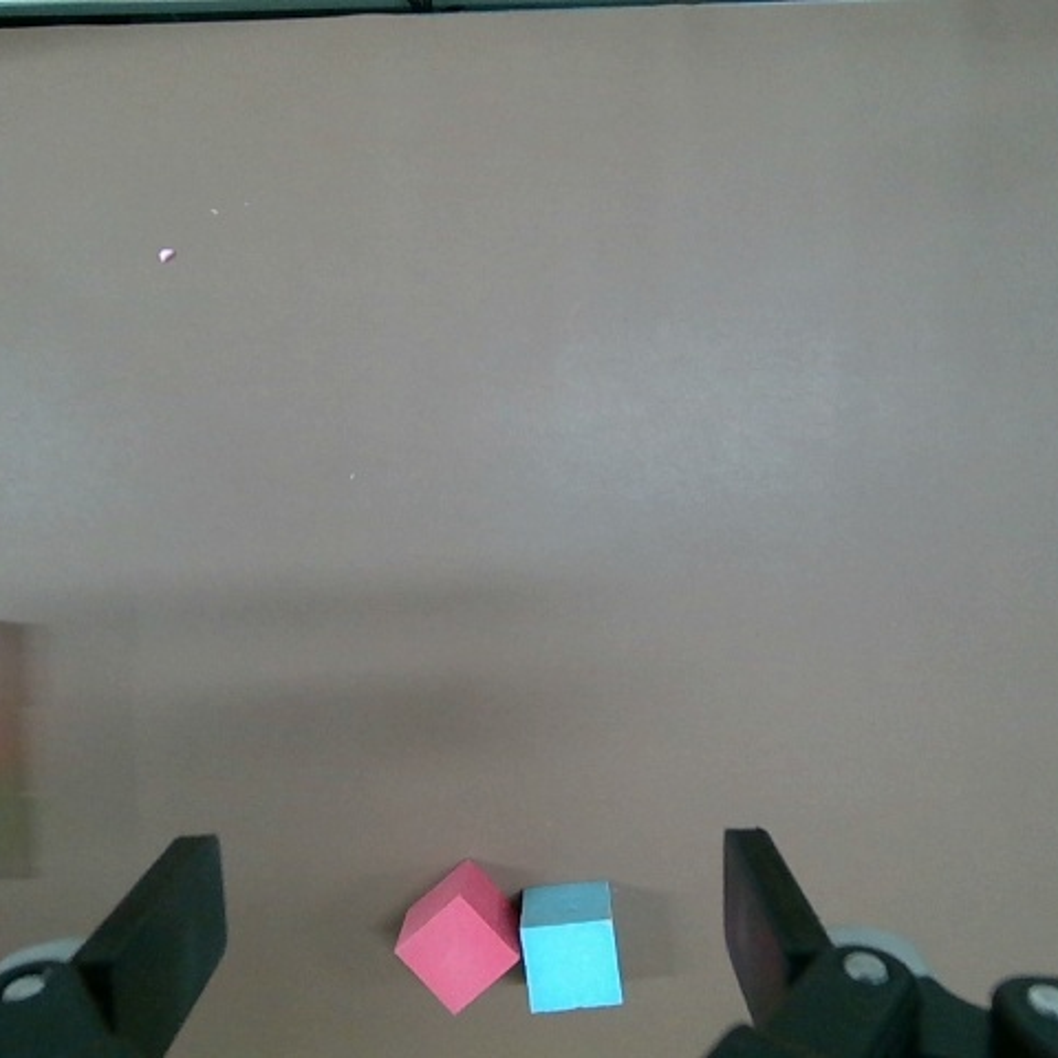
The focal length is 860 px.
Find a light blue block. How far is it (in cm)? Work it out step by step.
Pixel: (574, 948)
Edges: (523, 952), (618, 942)
Size in pixels = √((618 − 523)² + (952 − 942)²) = 96 px
Actual size ≈ 6.3 cm
Depth = focal length × actual size ÷ size in pixels = 860 × 6.3 ÷ 96 = 56.4 cm
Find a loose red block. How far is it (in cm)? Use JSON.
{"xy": [461, 933], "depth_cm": 55.8}
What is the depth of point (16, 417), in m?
0.603
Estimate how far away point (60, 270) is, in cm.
59.7
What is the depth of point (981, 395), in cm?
58.5
